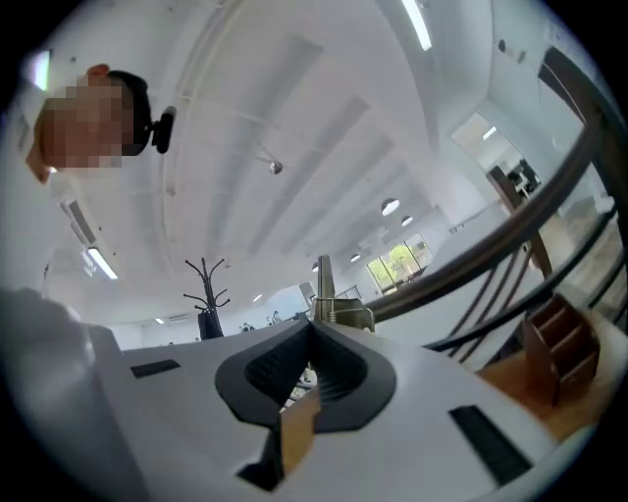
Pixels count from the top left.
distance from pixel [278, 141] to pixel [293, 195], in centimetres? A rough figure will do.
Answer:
Roughly 151 centimetres.
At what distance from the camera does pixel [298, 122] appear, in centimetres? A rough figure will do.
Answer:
Somewhere near 218 centimetres.
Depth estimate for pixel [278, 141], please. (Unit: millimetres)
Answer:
I'd say 2358 millimetres.
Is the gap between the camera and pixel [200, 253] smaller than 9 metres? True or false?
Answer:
true
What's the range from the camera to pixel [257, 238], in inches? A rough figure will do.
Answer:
181 inches, roughly.
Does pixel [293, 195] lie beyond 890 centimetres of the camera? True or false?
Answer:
false
